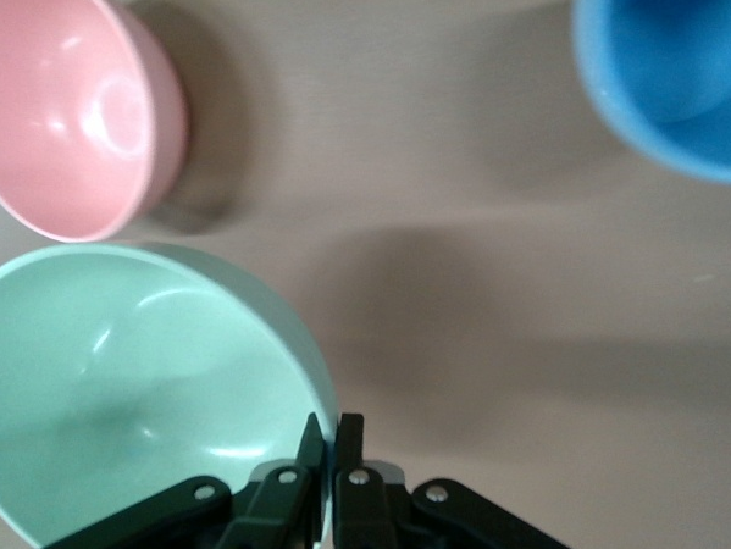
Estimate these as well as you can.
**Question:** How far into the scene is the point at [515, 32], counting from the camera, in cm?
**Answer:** It's 20.4 centimetres away.

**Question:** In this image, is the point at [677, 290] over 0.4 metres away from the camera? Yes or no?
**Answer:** no

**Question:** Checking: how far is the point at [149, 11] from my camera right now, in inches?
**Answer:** The depth is 10.1 inches.

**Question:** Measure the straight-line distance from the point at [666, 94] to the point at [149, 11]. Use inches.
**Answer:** approx 10.2 inches

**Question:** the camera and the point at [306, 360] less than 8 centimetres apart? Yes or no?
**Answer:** no

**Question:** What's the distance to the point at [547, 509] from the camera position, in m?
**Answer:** Approximately 0.268 metres.

